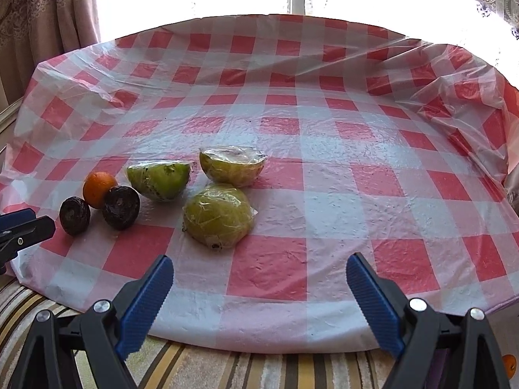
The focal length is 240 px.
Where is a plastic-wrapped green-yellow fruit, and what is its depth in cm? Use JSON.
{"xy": [219, 215], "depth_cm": 17.9}
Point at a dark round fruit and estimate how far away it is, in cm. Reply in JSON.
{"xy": [121, 201], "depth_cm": 19.5}
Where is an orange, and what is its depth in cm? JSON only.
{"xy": [98, 182], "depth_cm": 19.7}
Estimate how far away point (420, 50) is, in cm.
35.6
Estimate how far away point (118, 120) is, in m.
0.394
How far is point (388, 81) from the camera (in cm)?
43.4
